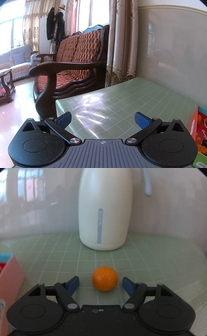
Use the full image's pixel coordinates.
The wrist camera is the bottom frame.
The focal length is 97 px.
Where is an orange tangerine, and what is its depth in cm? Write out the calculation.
Position in the image: (104, 278)
Edge pixels: (91, 278), (118, 278)
Size in the image = 118 - 91 = 27 px
True size ≈ 4.0 cm
Distance from the camera = focal length × true size / size in the image = 97 × 4.0 / 27 = 14.4 cm
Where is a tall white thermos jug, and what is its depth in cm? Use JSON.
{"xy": [105, 210], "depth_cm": 18.5}
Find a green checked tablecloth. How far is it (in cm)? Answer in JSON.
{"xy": [148, 266], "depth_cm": 19.7}
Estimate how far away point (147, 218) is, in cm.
31.5
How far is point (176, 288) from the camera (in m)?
0.146
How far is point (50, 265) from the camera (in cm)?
18.5
